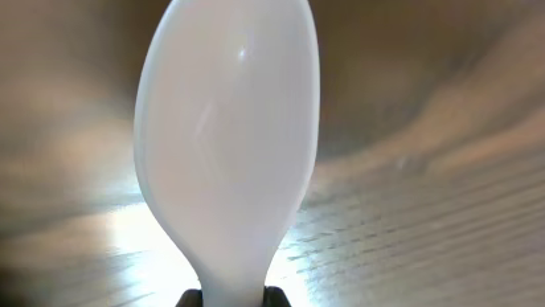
Prompt: Find the real distance, not the image one, between point [421, 175] and point [413, 129]. Answer in centimetres.
Response: 1.6

Prompt: Camera distance of point [413, 129] in centimetres?
Response: 14.0

Prompt: What's the straight distance from point [136, 27] over to point [91, 21] in centimetres?
Response: 1.4

Prompt: So how far away from us is point [136, 27] in this picture in centimetres?
Response: 12.6

Prompt: Straight-line distance, point [118, 245] to point [65, 46] in centimetres?
Response: 6.9

